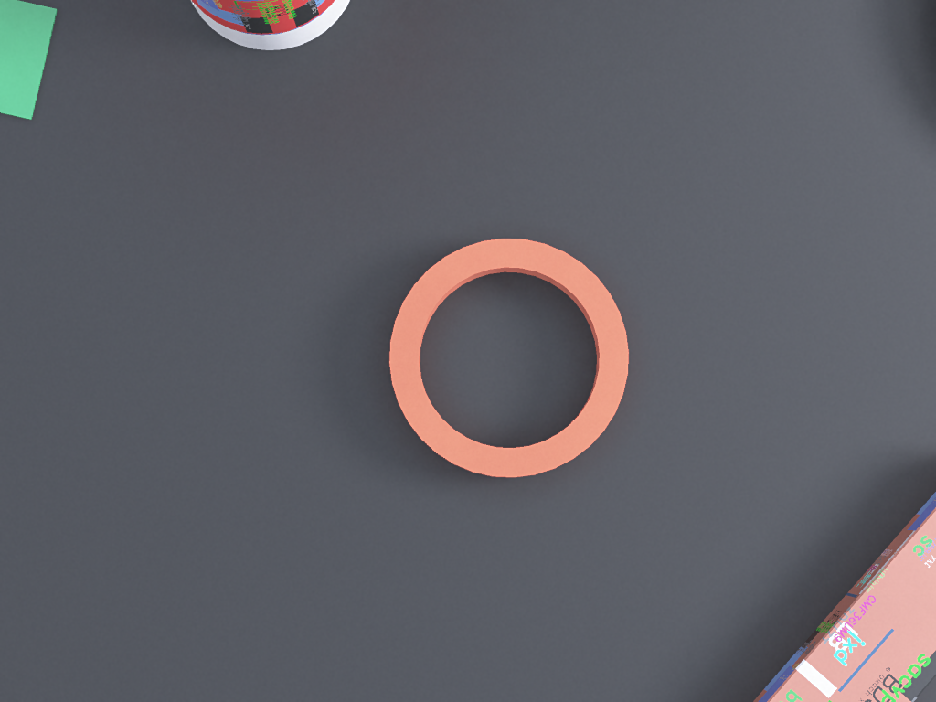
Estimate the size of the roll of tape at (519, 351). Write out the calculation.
Real span ~ 10.0 cm
Endpoints: (402, 411), (615, 304)
Span in the image = sqrt((615 - 402)**2 + (411 - 304)**2) = 238 px
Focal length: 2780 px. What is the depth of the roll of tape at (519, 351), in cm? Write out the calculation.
Depth = focal length * real span / span in the image = 2780 * 10.0 / 238 = 116.8 cm
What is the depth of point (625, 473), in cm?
118.8
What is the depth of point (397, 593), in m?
1.185
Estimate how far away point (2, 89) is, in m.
1.194
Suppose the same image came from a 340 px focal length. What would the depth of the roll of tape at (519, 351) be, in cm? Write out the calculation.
Depth = focal length * real span / span in the image = 340 * 10.0 / 238 = 14.3 cm
